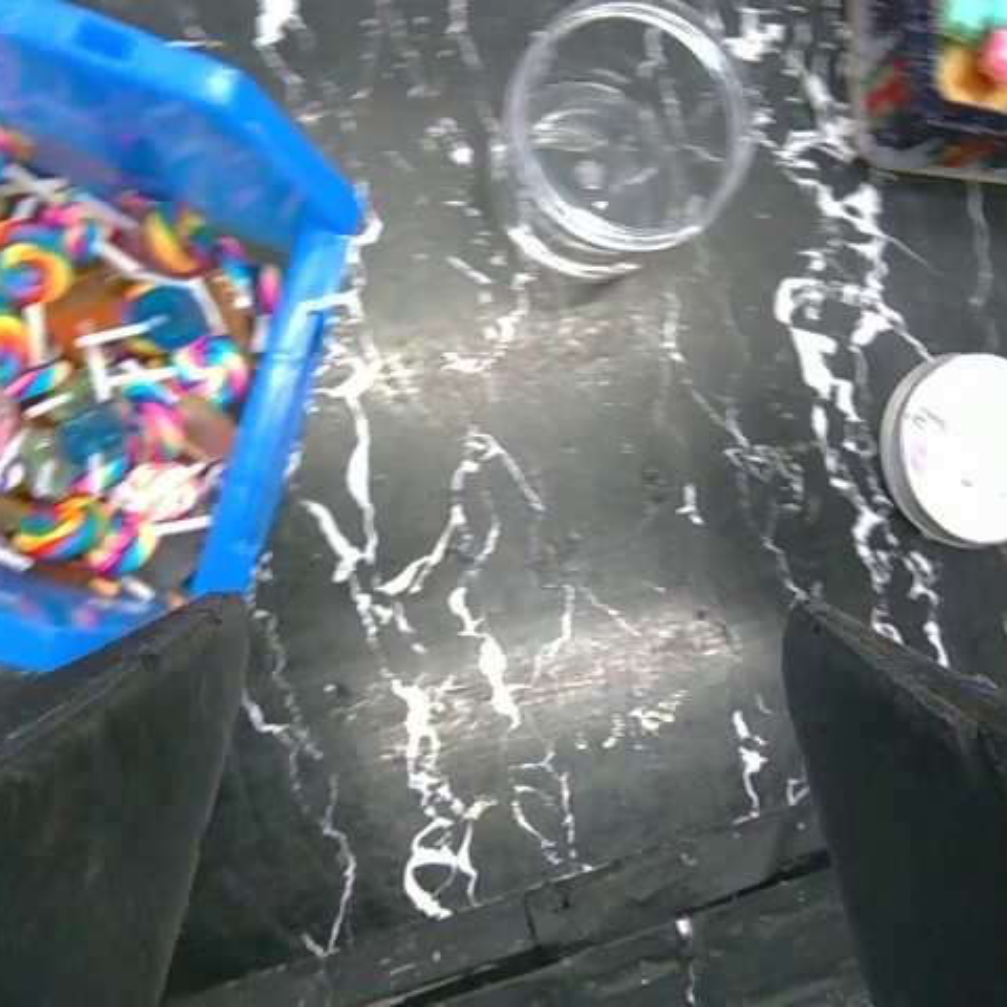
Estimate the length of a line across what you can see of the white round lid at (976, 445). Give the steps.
True span ~ 8.1 cm
Edges: (976, 355), (976, 544)
Apparent span = 544 - 355 = 189 px
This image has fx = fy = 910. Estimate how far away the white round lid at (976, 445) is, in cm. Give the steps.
Depth = focal length * true span / apparent span = 910 * 8.1 / 189 = 39.0 cm
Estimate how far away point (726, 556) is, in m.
0.371
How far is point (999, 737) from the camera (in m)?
0.086
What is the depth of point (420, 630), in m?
0.340
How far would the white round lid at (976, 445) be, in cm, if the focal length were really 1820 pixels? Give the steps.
Depth = focal length * true span / apparent span = 1820 * 8.1 / 189 = 78.0 cm
